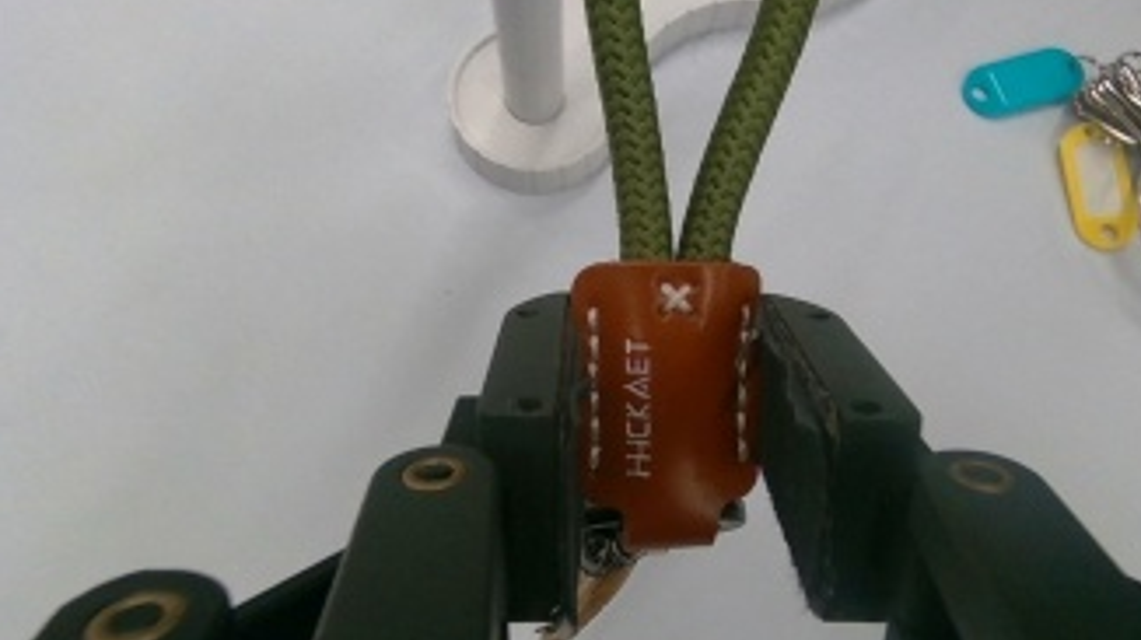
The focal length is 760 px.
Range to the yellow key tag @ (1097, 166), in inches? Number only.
10.9
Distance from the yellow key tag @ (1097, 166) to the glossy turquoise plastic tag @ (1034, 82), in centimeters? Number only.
3.9
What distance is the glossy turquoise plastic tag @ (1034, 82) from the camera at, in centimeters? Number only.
28.2
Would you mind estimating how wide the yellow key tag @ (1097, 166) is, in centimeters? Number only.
2.3
